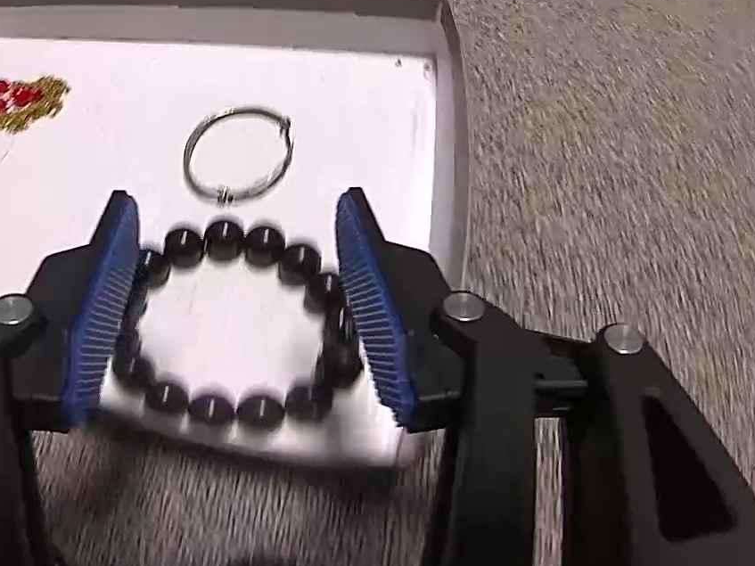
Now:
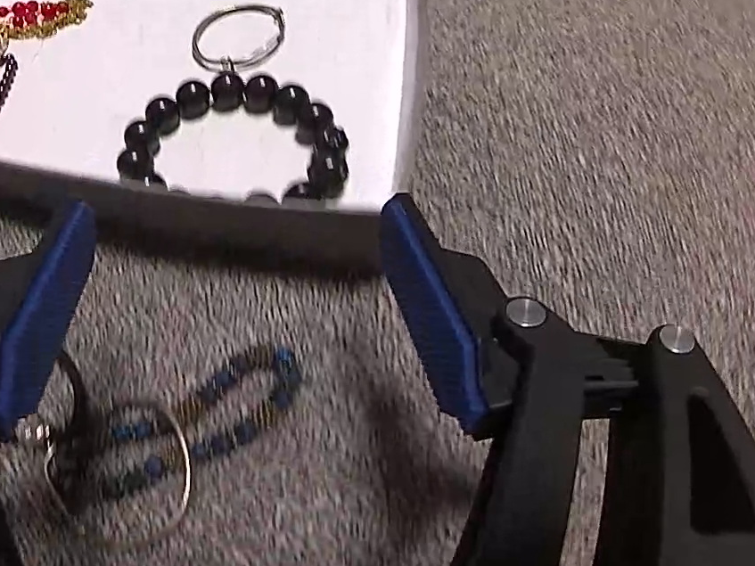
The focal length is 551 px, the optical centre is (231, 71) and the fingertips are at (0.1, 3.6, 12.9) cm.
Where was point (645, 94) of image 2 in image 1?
[697, 245]
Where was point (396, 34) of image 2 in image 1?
[423, 153]
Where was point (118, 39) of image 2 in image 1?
[98, 139]
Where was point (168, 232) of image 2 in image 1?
[159, 431]
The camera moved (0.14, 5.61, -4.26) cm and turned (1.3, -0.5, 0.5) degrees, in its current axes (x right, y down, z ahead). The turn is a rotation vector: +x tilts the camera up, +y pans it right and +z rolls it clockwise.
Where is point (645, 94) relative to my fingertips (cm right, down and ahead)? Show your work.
In image 1: (697, 245)
Lens distortion: too large to triangulate
Depth ≈ 18.2 cm
Right of the camera ≈ 17.4 cm
Down from the camera ≈ 1.0 cm
Offset = (right, down, depth) − fingertips = (17.4, 1.0, 18.2) − (0.1, 3.6, 12.9) = (17.3, -2.6, 5.3) cm
Is that point where the fingertips would close? no
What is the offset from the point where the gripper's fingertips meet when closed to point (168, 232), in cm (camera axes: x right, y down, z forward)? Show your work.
In image 1: (159, 431)
Lens distortion: too large to triangulate
Depth ≈ 17.6 cm
Right of the camera ≈ -2.1 cm
Down from the camera ≈ 5.3 cm
Offset = (right, down, depth) − fingertips = (-2.1, 5.3, 17.6) − (0.1, 3.6, 12.9) = (-2.2, 1.7, 4.7) cm
Is that point where the fingertips would close? no
